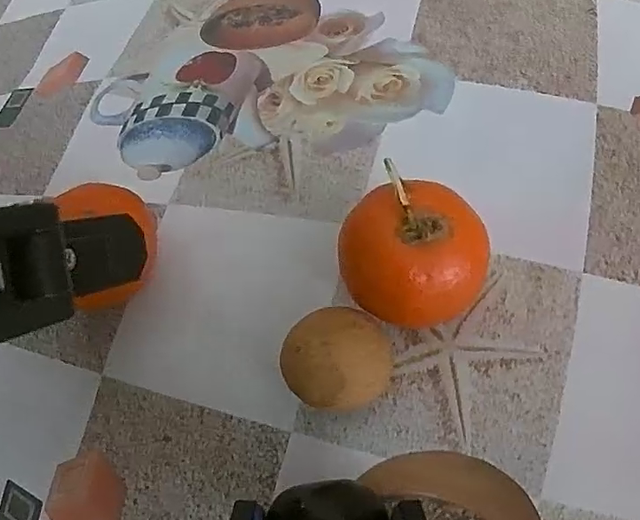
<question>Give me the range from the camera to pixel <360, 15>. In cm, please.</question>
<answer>About 19.6 cm</answer>
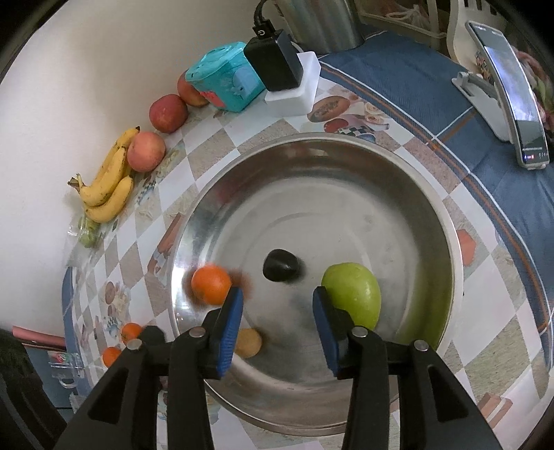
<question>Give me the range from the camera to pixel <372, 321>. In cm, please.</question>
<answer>About 11.1 cm</answer>
